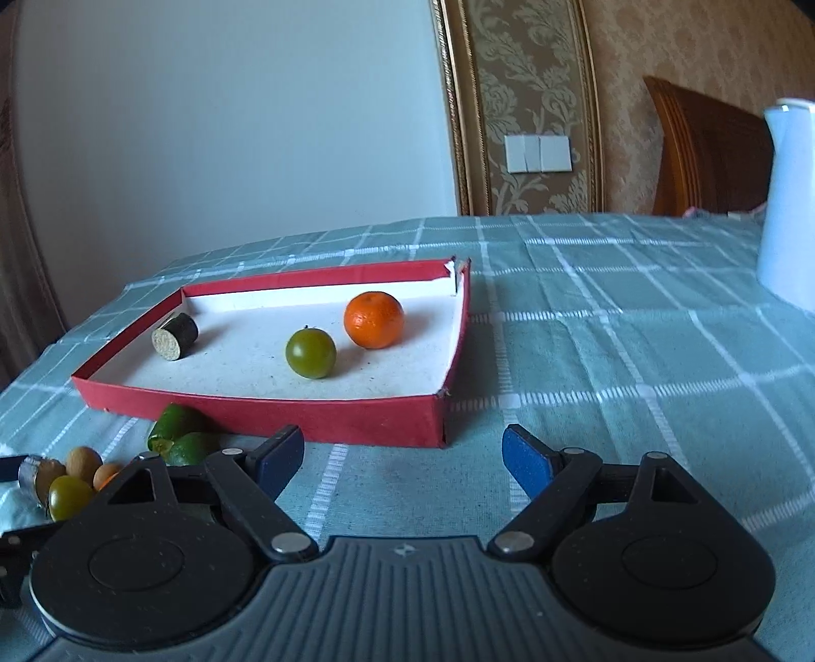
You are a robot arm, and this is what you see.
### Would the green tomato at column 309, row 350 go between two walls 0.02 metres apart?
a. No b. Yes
a

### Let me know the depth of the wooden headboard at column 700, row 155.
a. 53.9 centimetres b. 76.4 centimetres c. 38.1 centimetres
b

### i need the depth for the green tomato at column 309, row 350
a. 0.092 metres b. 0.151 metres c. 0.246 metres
c

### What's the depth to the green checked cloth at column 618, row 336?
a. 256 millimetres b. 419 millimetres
a

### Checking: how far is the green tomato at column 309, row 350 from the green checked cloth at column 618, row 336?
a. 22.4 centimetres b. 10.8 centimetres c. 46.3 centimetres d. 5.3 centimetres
a

